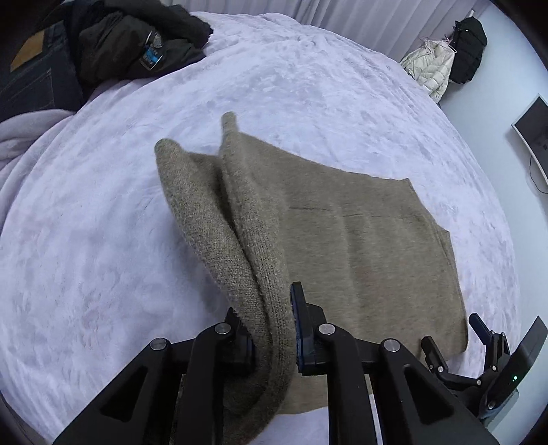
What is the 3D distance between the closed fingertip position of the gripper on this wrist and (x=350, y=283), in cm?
10.9

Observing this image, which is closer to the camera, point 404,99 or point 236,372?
point 236,372

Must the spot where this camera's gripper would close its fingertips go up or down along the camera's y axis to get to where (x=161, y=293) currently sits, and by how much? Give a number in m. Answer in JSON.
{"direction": "down", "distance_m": 0.023}

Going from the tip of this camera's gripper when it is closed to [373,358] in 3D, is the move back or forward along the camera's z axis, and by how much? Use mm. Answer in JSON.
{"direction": "back", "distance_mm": 67}

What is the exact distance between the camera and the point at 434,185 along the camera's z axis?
0.344 metres

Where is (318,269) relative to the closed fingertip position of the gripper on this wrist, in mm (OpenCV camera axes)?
(42, 1, 72)

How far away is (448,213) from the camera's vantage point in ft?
1.064

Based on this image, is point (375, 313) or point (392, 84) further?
point (392, 84)

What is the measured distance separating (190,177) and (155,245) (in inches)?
4.45

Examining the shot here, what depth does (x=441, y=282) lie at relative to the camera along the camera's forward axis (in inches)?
9.28

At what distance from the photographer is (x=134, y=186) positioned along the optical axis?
0.693 feet

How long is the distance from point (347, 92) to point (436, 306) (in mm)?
494

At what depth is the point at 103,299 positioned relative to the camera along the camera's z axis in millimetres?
152

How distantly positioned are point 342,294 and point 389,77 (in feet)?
2.811

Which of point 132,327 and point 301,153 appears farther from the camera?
point 301,153

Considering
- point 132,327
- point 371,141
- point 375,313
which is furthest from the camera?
point 371,141

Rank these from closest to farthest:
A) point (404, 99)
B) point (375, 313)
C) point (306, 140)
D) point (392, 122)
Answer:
point (375, 313), point (306, 140), point (392, 122), point (404, 99)

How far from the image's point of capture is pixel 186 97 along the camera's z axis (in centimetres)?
29.8

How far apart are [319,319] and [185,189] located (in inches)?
3.89

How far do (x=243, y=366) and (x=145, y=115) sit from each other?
1.238 ft

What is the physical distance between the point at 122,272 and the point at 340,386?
212mm

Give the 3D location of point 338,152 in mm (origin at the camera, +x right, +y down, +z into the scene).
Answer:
(100, -129, 308)

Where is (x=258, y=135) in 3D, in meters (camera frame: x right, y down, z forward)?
(-0.025, -0.140, 0.282)

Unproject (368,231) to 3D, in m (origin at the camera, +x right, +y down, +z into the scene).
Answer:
(0.116, -0.002, 0.246)

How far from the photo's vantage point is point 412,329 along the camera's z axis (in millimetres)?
196

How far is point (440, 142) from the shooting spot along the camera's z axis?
1.456 feet

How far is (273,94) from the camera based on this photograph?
329 mm
